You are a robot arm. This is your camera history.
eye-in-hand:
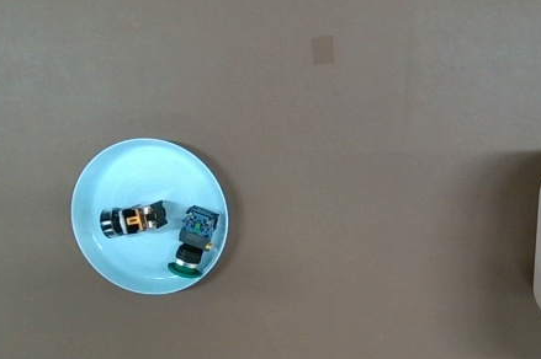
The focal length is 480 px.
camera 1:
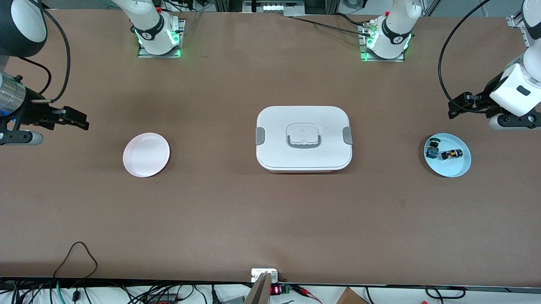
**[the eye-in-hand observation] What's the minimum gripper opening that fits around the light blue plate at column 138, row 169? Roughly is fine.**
19 cm

